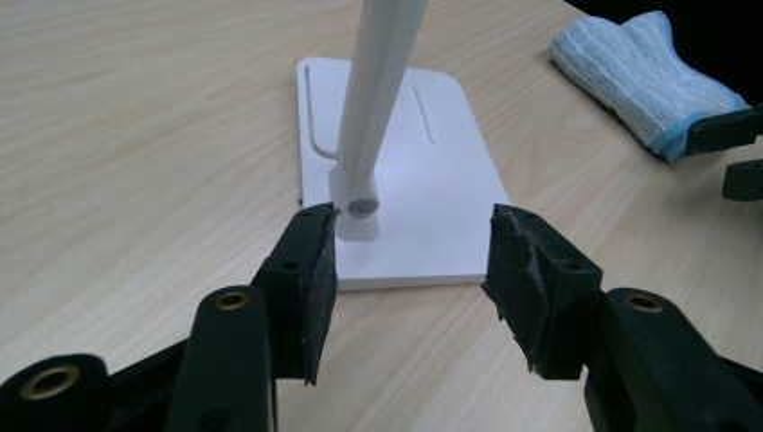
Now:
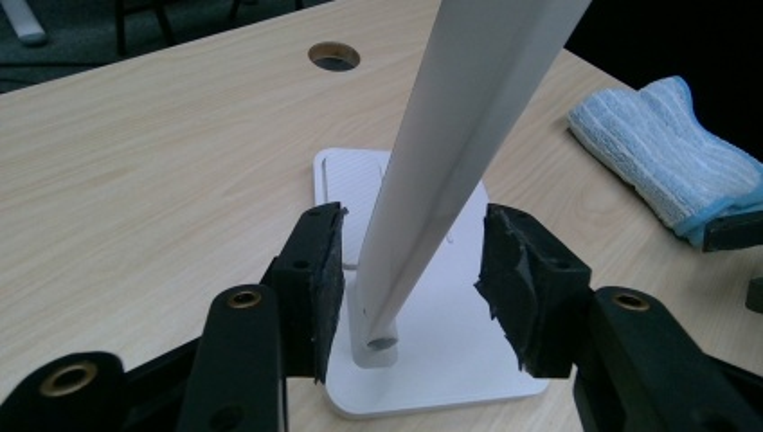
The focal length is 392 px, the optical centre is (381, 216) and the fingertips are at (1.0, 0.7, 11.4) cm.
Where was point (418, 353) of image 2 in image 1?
[400, 228]
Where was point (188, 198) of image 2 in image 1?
[169, 99]
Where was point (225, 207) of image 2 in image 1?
[208, 109]
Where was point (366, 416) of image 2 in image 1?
[350, 286]
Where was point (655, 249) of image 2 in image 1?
[634, 164]
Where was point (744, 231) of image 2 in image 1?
[726, 130]
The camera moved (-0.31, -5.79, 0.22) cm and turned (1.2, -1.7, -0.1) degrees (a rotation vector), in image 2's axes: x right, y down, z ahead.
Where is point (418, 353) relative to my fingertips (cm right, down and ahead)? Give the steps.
Match in image 1: (400, 228)
Lens distortion: small
Without the rotation = (400, 228) rotated by (-1.2, 1.7, 0.1) degrees = (412, 236)
Disparity in y = 236 - 353 = -117 px
Pixels from centre = 236 - 216 = 20 px
Depth = (focal length * move down - pixels from centre * move ahead) / disparity = (392 * (-5.79) - 20 * 0.22) / (-117) = (-2269.68 - 4.4) / (-117) = -2274.08 / (-117) = 19.4 cm
Right of the camera = (x - centre x) * depth / focal length = (418 - 381) * 19.4 / 392 = 1.8 cm
Down from the camera = (y - centre y) * depth / focal length = (353 - 216) * 19.4 / 392 = 6.8 cm
From the fingertips = (right, down, depth) - fingertips = (1.8, 6.8, 19.4) - (1.0, 0.7, 11.4) = (0.8, 6.1, 8.0) cm
Between the fingers? no
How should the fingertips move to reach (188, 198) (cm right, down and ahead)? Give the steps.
Match in image 1: (169, 99)
Lens distortion: small
Without the rotation = (169, 99) rotated by (-1.2, 1.7, 0.1) degrees = (185, 109)
Disparity in y = 109 - 198 = -89 px
Pixels from centre = 109 - 216 = -107 px
Depth = (focal length * move down - pixels from centre * move ahead) / disparity = (392 * (-5.79) - (-107) * 0.22) / (-89) = (-2269.68 - (-23.54)) / (-89) = -2246.14 / (-89) = 25.2 cm
Right of the camera: about -12.6 cm
Down from the camera: about -1.1 cm
From the fingertips = (right, down, depth) - fingertips = (-12.6, -1.1, 25.2) - (1.0, 0.7, 11.4) = (-13.6, -1.8, 13.8) cm
Between the fingers? no
